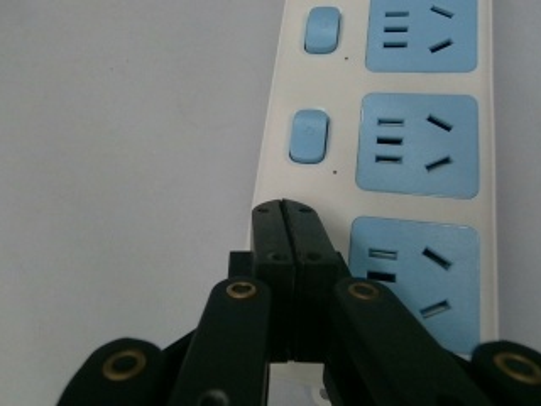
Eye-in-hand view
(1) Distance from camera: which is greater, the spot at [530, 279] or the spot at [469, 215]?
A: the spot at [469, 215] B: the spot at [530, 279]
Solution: B
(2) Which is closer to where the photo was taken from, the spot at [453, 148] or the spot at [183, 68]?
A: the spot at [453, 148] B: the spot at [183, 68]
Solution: A
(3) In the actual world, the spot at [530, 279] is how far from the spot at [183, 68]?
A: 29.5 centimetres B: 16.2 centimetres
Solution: B
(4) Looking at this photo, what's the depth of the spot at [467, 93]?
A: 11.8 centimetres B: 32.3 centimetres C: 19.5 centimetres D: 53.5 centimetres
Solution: A
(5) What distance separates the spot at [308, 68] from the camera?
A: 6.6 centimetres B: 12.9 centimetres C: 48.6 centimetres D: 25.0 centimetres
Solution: B
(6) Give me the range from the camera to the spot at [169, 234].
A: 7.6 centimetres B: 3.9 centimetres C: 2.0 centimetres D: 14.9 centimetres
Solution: D
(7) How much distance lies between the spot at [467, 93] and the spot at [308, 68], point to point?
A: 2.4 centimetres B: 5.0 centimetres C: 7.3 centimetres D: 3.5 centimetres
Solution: B
